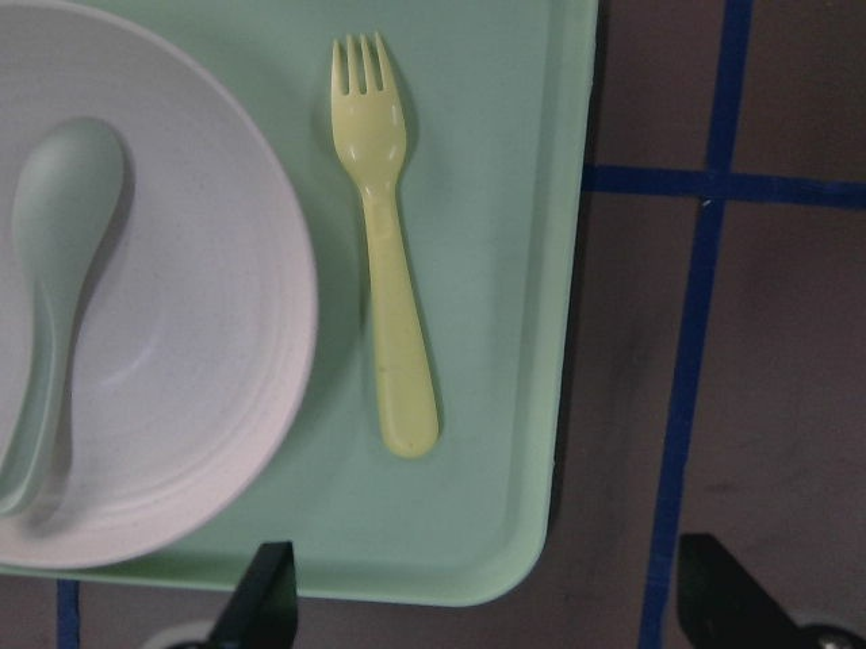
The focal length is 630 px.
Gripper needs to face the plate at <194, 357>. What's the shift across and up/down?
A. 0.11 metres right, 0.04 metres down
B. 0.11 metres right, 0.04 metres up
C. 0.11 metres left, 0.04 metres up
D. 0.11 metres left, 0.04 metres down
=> C
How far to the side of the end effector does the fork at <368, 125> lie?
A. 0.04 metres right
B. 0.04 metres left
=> B
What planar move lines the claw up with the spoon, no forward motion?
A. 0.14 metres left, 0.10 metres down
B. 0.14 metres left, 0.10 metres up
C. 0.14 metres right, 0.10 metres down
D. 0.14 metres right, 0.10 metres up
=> B
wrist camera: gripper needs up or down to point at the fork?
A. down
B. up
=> B
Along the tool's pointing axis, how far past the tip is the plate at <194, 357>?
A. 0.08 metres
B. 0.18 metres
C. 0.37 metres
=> A
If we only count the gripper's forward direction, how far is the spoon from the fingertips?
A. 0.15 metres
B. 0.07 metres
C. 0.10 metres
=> B
